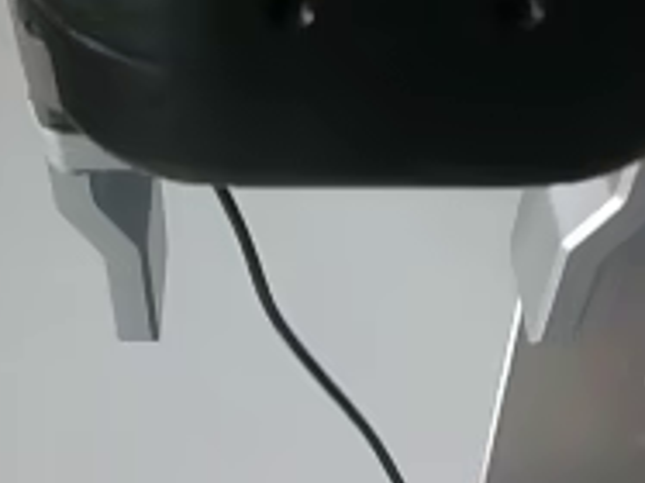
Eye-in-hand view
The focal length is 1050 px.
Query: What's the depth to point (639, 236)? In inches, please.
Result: 15.5 in from the camera.
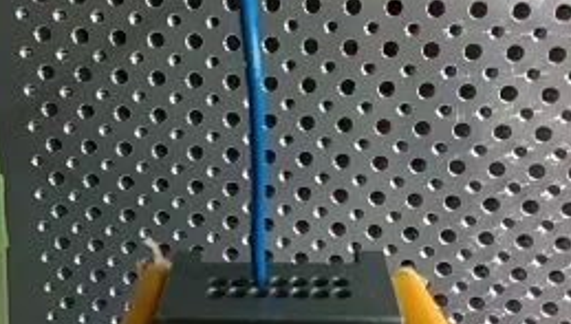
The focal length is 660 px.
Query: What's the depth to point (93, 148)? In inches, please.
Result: 14.6 in from the camera.
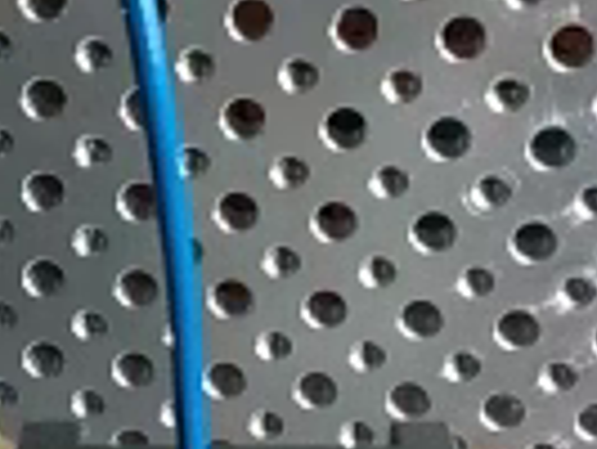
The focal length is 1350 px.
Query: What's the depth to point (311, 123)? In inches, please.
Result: 10.6 in from the camera.
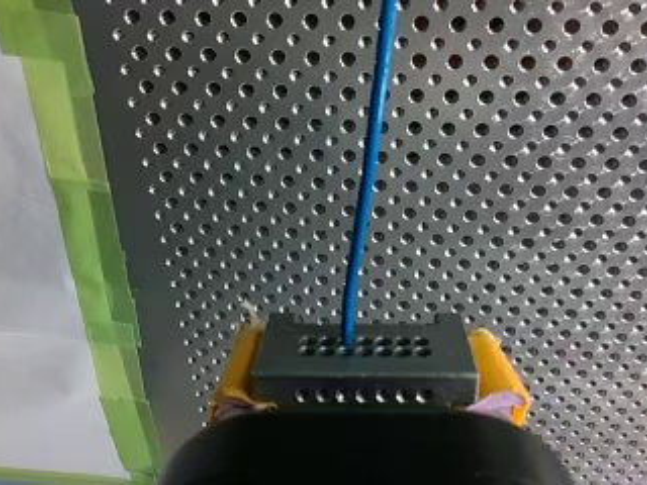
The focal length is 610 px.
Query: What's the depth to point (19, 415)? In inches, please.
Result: 22.9 in from the camera.
